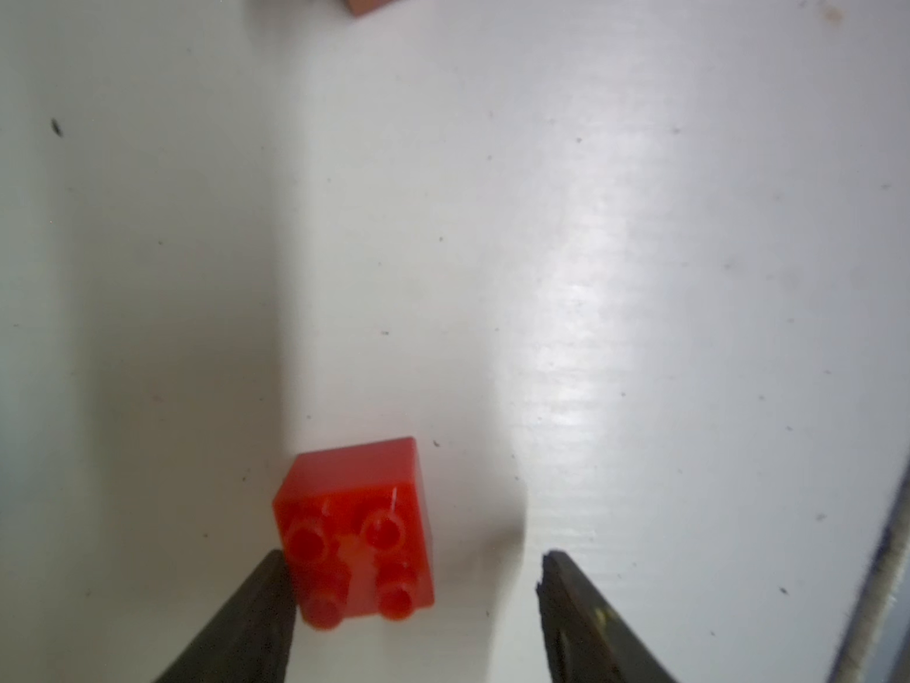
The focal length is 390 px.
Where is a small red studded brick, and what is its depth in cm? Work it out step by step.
Location: (354, 533)
Edge pixels: (281, 545), (427, 525)
Size in pixels = sqrt((427 - 281)^2 + (545 - 525)^2) = 147 px
True size: about 3.1 cm
Distance = focal length * true size / size in pixels = 390 * 3.1 / 147 = 8.2 cm
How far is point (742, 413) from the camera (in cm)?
9.8
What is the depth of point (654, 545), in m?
0.11
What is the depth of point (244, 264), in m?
0.09
